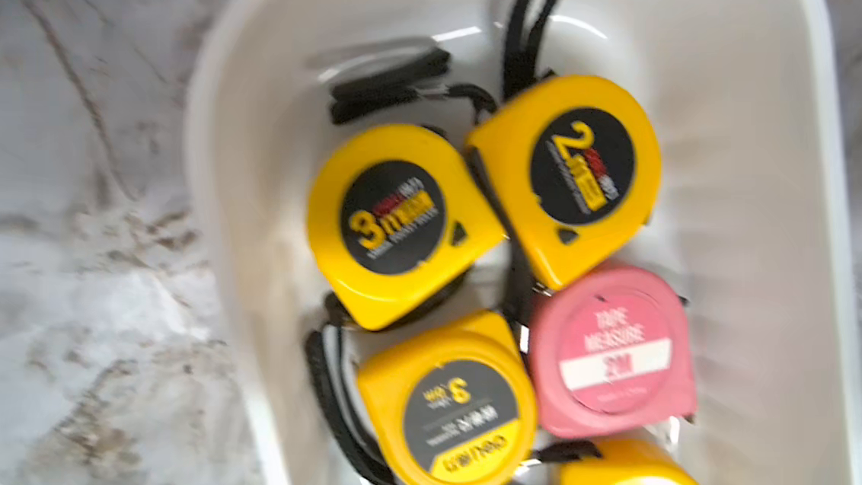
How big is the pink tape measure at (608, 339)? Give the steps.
True span ≈ 5.6 cm
Opposite edges: (596, 271), (624, 430)
Span in pixels = sqrt((624 - 596)^2 + (430 - 271)^2) = 161 px
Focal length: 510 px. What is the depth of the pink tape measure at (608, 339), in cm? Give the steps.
Depth = focal length * true span / span in pixels = 510 * 5.6 / 161 = 17.7 cm
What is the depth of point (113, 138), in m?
0.180
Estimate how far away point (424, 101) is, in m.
0.186
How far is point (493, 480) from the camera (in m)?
0.177
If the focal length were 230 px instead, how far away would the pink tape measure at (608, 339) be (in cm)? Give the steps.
Depth = focal length * true span / span in pixels = 230 * 5.6 / 161 = 8.0 cm
